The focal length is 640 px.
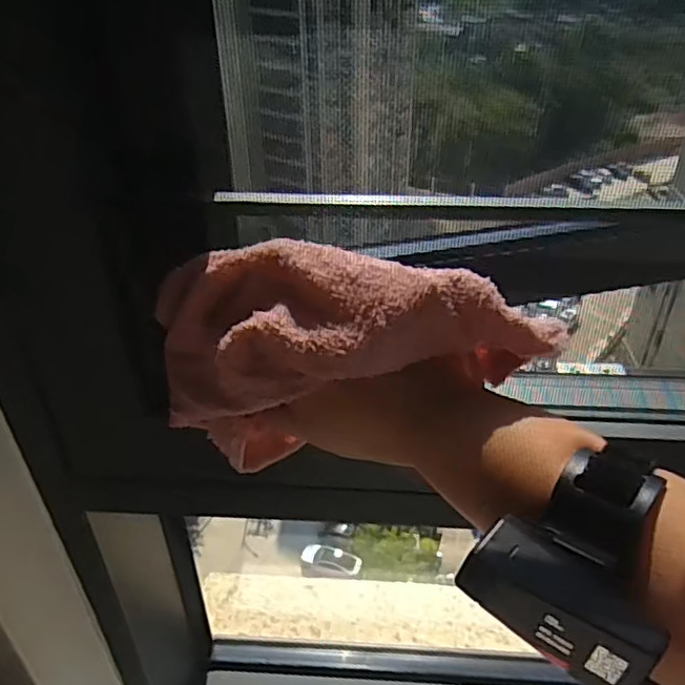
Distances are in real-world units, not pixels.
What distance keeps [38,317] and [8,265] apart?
3.7cm

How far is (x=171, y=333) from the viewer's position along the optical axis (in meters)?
0.339

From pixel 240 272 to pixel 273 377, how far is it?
0.056m

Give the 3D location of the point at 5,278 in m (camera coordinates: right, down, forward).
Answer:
(-0.193, -0.036, 0.364)

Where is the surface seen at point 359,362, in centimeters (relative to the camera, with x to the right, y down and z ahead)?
(0.8, 1.0, 30.0)

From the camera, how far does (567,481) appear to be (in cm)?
26.0

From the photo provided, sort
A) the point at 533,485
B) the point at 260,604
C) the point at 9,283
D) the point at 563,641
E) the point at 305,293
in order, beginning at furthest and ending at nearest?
1. the point at 260,604
2. the point at 9,283
3. the point at 305,293
4. the point at 533,485
5. the point at 563,641

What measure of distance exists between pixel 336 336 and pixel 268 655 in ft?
1.841

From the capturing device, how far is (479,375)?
1.159 ft

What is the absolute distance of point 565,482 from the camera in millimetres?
260

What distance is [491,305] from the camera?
294mm

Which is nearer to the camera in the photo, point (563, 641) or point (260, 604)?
point (563, 641)

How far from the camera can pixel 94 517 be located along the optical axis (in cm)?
45.9

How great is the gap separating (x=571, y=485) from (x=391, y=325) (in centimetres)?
10.4

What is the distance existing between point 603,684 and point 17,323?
0.347 metres

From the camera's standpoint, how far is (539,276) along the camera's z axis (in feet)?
1.671

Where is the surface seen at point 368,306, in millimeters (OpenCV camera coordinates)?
(12, -17, 300)

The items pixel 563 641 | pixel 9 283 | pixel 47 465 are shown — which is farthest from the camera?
pixel 47 465

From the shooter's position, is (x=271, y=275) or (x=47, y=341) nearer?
(x=271, y=275)

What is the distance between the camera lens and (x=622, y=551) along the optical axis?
244 millimetres

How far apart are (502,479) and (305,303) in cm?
12.3

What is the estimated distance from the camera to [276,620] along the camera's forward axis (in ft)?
2.625
